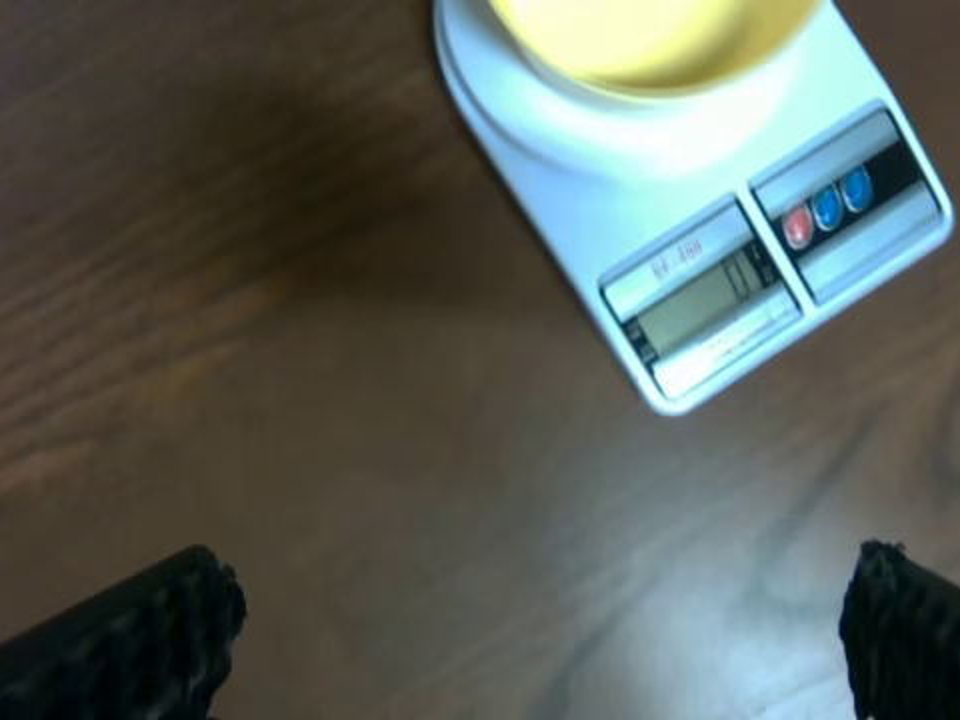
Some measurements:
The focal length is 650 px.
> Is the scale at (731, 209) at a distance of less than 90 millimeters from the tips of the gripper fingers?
no
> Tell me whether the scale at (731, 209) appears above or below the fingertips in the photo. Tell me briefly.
The scale at (731, 209) appears above the fingertips in the photo.
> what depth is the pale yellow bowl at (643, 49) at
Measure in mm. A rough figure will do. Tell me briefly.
That's 239 millimeters.
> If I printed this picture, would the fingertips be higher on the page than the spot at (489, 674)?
Yes.
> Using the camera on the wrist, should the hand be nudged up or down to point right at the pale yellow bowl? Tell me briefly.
Up from the camera's view.
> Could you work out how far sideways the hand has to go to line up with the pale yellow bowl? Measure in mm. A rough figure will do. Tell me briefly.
Estimate: 36 millimeters right.
